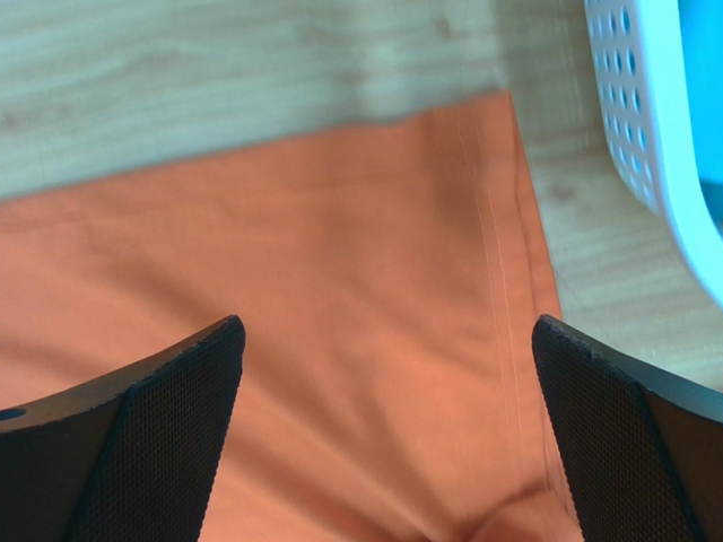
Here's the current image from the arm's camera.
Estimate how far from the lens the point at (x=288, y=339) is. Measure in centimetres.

I'd say 22.5 cm.

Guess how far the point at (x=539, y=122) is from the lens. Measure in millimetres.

Close to 194 mm.

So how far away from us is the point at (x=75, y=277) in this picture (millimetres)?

220 mm from the camera.

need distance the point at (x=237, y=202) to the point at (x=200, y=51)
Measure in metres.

Best guess: 0.060 m.

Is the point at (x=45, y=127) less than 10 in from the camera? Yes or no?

Yes.

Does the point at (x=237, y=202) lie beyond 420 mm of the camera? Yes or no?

No.

